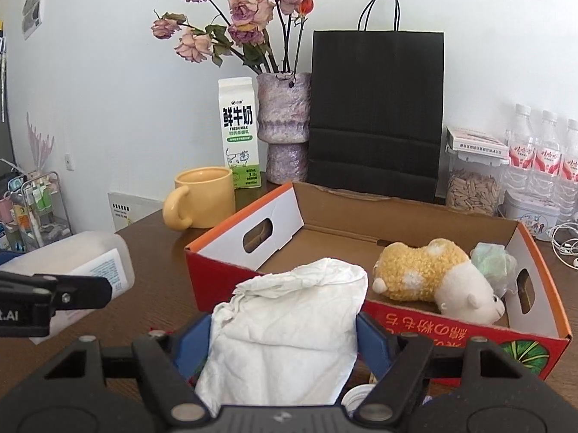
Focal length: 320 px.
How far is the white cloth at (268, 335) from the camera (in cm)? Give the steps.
True size ≈ 6.1 cm
Endpoints: (210, 341), (355, 328)
Size in pixels = √((355 - 210)² + (341 - 328)²) = 146 px
Depth = focal length × true size / size in pixels = 320 × 6.1 / 146 = 13.4 cm
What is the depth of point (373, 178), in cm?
57.6
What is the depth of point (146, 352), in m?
0.08
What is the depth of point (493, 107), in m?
0.49
